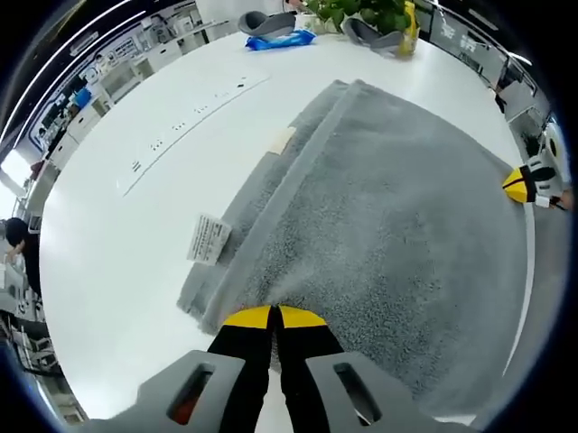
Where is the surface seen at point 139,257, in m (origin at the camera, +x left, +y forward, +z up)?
(0.142, 0.149, -0.038)

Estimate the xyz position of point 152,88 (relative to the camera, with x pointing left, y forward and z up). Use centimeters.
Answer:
(37.5, 35.5, 37.7)

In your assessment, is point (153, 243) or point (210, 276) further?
point (153, 243)

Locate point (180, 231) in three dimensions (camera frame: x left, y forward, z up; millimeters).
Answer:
(91, 154, -11)

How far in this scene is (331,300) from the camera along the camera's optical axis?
0.369 feet

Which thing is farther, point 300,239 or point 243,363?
point 300,239

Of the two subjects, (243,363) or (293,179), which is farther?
(293,179)

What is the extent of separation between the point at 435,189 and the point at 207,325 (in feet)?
0.732

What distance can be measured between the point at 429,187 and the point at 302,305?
150mm

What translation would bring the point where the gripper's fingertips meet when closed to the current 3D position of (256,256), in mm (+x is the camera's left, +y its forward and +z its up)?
(16, 6, 25)

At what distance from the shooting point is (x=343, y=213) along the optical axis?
136mm

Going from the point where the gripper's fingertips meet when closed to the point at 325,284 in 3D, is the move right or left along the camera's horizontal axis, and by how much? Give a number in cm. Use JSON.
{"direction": "right", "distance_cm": 3.1}

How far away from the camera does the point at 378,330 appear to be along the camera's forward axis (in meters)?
0.099

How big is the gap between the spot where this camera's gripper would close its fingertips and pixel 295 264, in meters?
0.023

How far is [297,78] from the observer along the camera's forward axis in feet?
0.791

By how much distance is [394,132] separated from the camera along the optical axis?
167 mm

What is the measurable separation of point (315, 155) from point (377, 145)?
64 mm

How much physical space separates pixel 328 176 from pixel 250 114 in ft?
0.446

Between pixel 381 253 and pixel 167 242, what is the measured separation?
177mm

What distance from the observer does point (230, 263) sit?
0.130 m

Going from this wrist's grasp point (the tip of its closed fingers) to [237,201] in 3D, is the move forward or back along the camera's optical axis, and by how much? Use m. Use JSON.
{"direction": "forward", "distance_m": 0.031}

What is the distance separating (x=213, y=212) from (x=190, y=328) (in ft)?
0.329

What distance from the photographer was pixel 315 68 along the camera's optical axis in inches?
10.14

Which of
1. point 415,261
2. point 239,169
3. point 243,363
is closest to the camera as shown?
point 243,363

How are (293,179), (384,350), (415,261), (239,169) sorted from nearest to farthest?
(384,350), (415,261), (293,179), (239,169)

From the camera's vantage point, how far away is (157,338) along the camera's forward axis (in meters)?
0.116

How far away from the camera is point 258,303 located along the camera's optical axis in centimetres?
11.5
